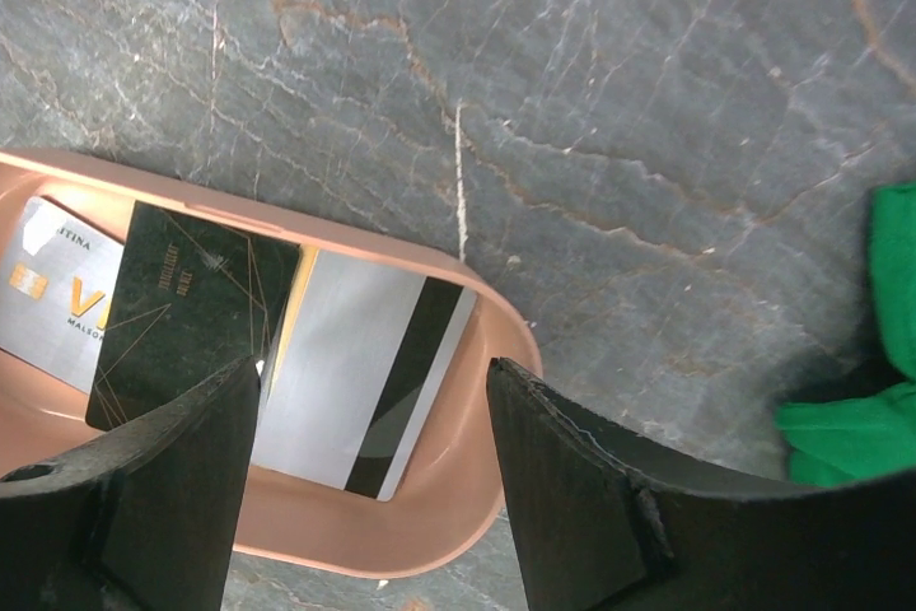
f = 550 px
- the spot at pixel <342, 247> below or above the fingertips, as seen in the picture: Above
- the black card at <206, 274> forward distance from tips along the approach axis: 3.9 cm
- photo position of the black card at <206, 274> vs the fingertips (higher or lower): Higher
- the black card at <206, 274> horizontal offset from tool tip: Left by 5.4 cm
